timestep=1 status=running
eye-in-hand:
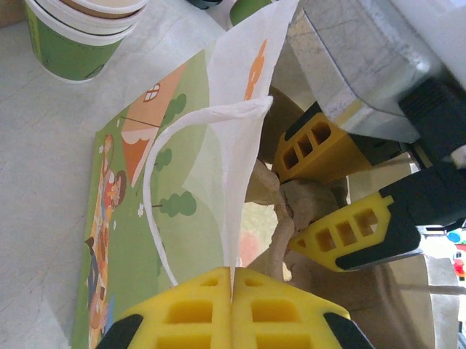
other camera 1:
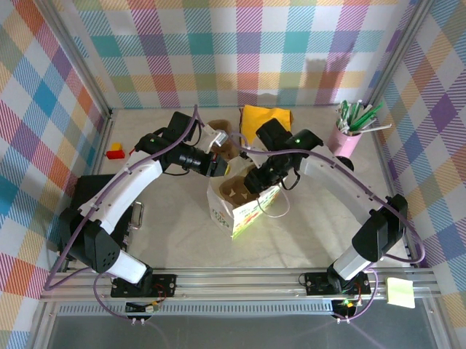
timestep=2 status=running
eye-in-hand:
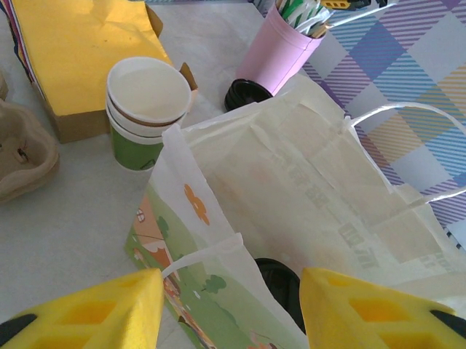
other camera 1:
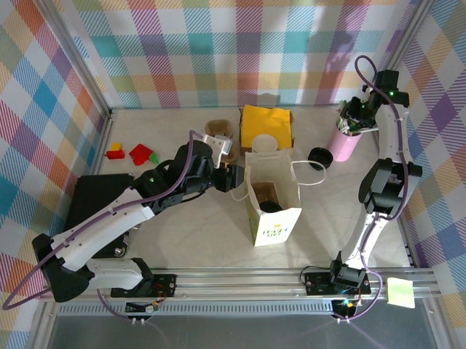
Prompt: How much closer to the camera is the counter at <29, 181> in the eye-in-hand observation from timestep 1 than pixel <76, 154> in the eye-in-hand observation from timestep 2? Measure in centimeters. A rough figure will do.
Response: 12 centimeters.

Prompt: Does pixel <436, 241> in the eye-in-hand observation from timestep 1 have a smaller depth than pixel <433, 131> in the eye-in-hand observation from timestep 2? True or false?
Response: True.

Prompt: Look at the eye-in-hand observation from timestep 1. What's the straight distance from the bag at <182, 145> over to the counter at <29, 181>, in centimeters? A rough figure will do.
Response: About 20 centimeters.

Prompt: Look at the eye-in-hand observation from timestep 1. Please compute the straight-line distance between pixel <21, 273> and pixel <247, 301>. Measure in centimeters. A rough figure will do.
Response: About 27 centimeters.

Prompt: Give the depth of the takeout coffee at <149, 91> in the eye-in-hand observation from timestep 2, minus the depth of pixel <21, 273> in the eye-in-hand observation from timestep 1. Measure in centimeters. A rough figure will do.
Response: 5 centimeters.

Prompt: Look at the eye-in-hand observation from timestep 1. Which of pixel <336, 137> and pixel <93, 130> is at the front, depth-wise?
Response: Pixel <336, 137>.

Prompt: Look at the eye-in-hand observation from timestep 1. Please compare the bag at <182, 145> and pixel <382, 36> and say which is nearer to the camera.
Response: Pixel <382, 36>.

